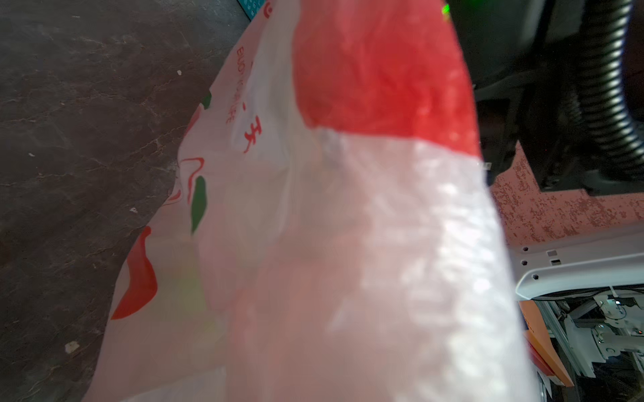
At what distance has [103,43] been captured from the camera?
0.815 ft

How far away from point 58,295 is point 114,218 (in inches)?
2.47

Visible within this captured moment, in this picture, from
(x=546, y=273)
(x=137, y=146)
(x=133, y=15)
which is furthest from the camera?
(x=133, y=15)

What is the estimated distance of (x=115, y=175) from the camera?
0.705 ft

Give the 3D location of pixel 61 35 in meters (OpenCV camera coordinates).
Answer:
(-0.259, -0.154, 0.226)

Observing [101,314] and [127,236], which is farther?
[127,236]

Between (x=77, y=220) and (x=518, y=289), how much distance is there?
1.517ft

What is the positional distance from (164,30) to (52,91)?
0.155 meters

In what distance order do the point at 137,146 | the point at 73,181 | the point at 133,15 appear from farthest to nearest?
the point at 133,15
the point at 137,146
the point at 73,181

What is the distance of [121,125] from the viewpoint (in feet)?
0.762

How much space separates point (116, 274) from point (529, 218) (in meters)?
0.770

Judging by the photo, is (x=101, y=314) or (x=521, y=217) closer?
(x=101, y=314)

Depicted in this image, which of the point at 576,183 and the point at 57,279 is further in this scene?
the point at 57,279

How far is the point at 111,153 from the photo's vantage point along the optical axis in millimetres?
218

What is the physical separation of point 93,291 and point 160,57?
0.259 m

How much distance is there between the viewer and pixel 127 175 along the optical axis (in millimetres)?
220

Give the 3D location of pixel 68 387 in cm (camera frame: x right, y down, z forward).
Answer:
(-17.5, 12.3, 15.7)

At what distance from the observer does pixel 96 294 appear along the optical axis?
0.591 feet

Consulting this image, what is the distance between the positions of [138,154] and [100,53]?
116 mm

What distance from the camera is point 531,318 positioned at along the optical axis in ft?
2.198

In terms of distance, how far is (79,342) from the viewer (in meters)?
0.167

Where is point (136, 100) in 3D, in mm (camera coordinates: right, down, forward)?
(-202, -102, 248)

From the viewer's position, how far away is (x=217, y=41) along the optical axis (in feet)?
1.154
